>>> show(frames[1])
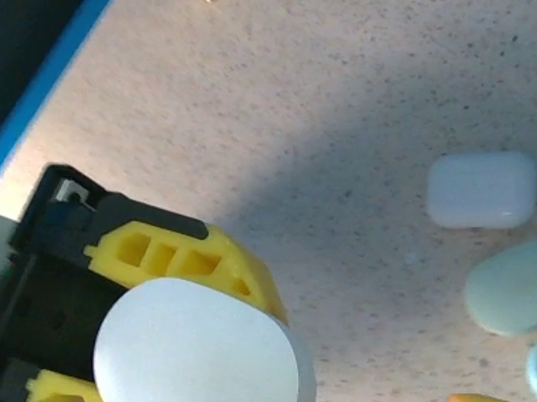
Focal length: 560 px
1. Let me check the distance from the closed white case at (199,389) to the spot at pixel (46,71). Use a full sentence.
The distance separating the closed white case at (199,389) and the spot at pixel (46,71) is roughly 0.611 metres.
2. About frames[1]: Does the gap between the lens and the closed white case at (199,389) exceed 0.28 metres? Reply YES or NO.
NO
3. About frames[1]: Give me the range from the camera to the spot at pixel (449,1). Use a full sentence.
The spot at pixel (449,1) has a depth from the camera of 0.388 metres.
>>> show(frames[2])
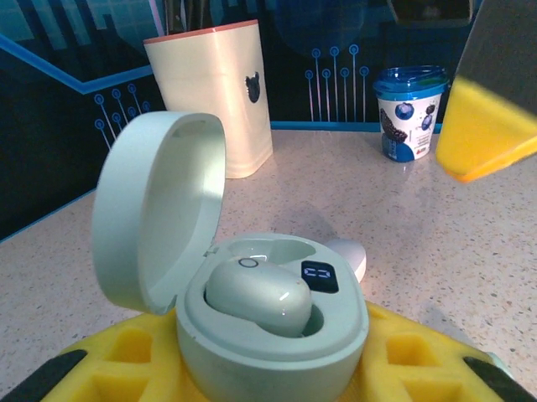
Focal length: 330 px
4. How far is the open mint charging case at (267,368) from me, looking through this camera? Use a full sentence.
The distance from the camera to the open mint charging case at (267,368) is 0.050 metres.
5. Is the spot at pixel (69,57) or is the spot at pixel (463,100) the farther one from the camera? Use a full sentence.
For the spot at pixel (69,57) versus the spot at pixel (463,100), the deeper object is the spot at pixel (69,57).
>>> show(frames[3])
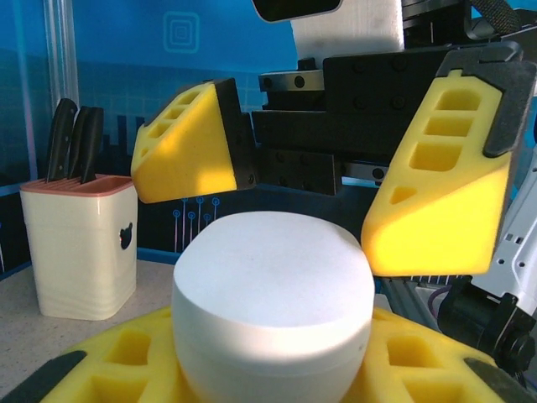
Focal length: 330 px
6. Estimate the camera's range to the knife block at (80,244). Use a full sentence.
The knife block at (80,244) lies at roughly 0.457 metres from the camera.
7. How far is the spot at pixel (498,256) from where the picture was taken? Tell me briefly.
The spot at pixel (498,256) sits 0.361 metres from the camera.
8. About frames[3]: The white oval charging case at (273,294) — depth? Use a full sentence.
Relative to the camera, the white oval charging case at (273,294) sits at a depth of 0.055 metres.
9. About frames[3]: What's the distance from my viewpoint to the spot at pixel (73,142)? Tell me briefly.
The spot at pixel (73,142) sits 0.508 metres from the camera.
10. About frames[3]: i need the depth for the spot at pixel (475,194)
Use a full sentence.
The image puts the spot at pixel (475,194) at a depth of 0.073 metres.
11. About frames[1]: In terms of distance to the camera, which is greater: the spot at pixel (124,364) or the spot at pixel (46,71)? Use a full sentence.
Looking at the spot at pixel (124,364) and the spot at pixel (46,71), the one further back is the spot at pixel (46,71).
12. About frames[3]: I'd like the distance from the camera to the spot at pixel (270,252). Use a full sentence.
The spot at pixel (270,252) appears at a camera distance of 0.069 metres.
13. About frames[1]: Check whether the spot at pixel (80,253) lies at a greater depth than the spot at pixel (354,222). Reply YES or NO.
NO
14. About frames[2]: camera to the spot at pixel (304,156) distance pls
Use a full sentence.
The spot at pixel (304,156) appears at a camera distance of 0.523 metres.
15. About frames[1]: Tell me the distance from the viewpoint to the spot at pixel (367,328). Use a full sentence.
Judging by eye, the spot at pixel (367,328) is 0.337 metres from the camera.
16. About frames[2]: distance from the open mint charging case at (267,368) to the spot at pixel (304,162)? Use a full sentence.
Measured in 3D, the distance from the open mint charging case at (267,368) to the spot at pixel (304,162) is 0.462 metres.
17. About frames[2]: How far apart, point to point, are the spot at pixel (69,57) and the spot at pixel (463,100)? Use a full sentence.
The 3D distance between the spot at pixel (69,57) and the spot at pixel (463,100) comes to 0.588 metres.
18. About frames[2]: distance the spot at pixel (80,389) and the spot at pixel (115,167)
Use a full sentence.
The vector from the spot at pixel (80,389) to the spot at pixel (115,167) has a length of 0.036 metres.
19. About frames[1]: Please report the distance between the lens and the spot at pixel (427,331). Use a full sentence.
Relative to the camera, the spot at pixel (427,331) sits at a depth of 0.319 metres.
